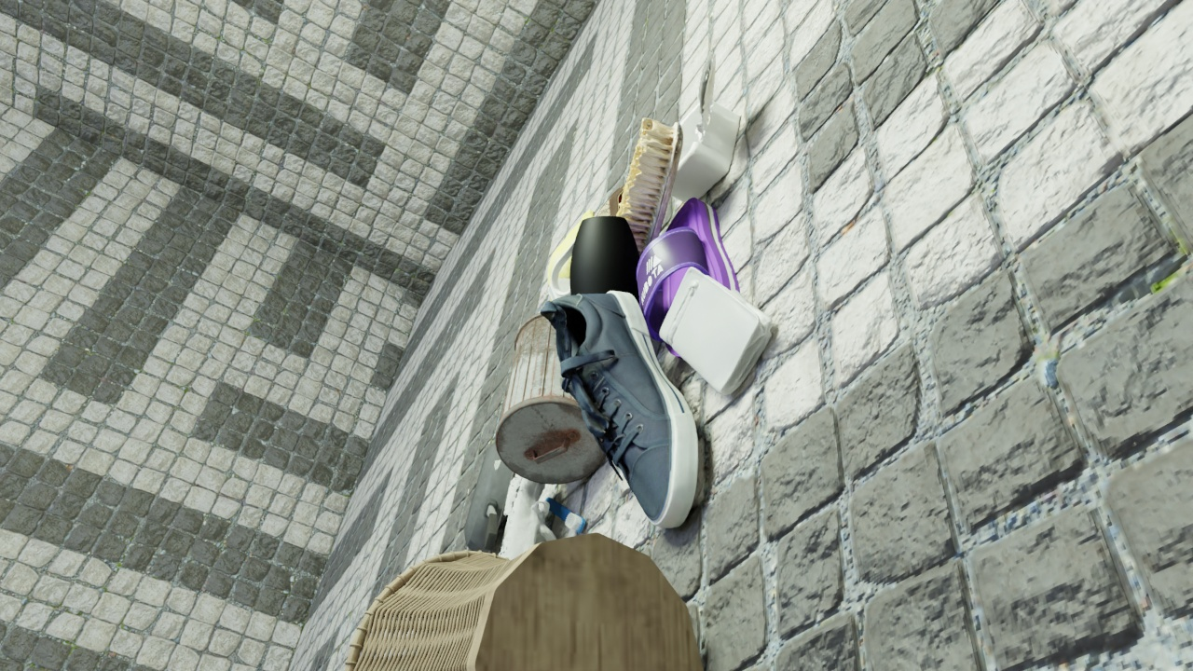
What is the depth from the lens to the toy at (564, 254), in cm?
143.7
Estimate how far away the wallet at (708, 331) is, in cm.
80.3
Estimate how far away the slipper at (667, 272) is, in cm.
94.6
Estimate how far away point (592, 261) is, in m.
0.96
